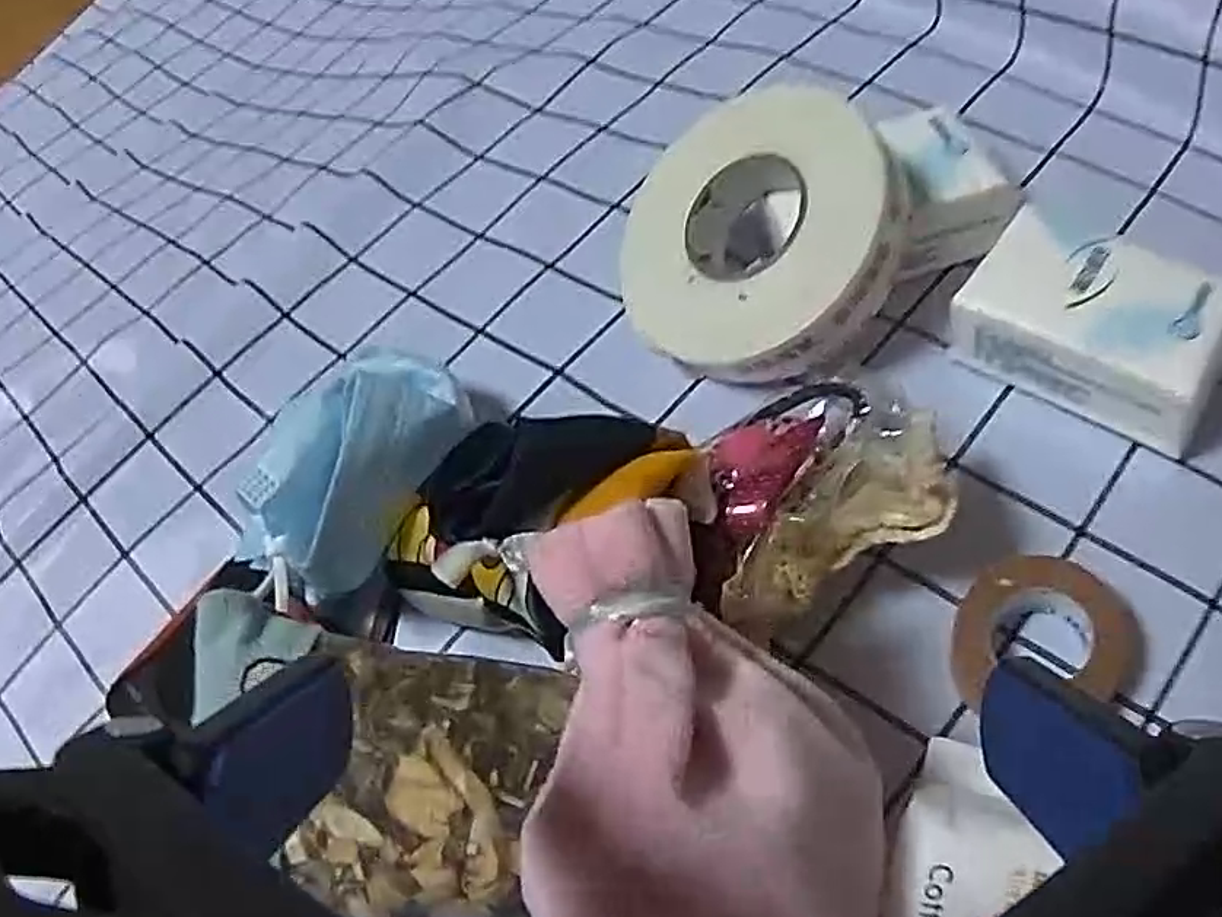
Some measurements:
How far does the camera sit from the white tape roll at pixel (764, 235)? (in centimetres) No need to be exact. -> About 32 centimetres.
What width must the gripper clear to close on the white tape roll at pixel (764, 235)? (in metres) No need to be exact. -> About 0.09 metres.
